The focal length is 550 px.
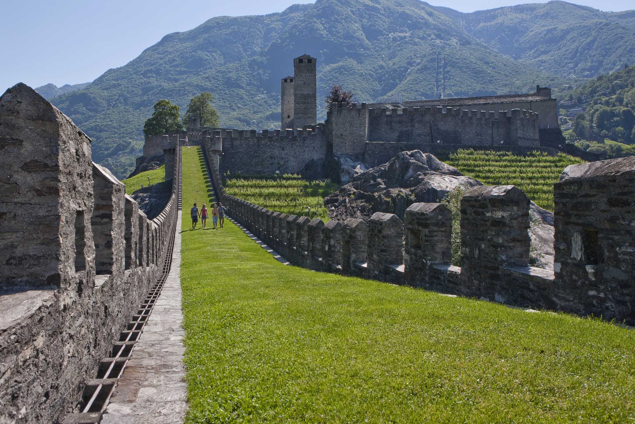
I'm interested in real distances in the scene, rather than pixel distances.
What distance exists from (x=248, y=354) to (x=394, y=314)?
194cm

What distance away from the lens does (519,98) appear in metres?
77.4

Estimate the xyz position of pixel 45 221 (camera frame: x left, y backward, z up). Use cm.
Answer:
(200, -400, -7)

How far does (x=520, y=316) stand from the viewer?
6071 mm

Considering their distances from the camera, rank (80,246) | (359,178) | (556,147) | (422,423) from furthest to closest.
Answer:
(556,147)
(359,178)
(80,246)
(422,423)

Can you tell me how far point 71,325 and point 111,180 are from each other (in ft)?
6.41

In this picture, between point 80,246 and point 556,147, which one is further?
point 556,147

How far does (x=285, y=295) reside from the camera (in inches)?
341

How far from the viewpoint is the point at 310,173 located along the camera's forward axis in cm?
5499

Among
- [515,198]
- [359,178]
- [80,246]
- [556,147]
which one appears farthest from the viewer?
[556,147]

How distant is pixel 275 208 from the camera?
38550mm

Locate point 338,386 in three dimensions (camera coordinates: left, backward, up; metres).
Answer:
(-0.16, -4.33, -1.35)

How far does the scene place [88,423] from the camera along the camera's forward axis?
399cm

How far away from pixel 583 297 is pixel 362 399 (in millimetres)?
3719

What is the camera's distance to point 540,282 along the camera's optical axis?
7.18 m

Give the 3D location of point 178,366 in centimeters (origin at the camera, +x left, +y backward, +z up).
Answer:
(139, -554, -154)

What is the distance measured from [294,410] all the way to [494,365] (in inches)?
64.1

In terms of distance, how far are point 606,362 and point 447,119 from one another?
57505 mm

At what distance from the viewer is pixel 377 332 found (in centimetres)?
575

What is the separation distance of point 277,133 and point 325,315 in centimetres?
4936

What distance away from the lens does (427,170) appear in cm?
4430

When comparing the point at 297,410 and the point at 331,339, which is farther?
the point at 331,339

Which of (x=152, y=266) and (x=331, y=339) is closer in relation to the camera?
(x=331, y=339)
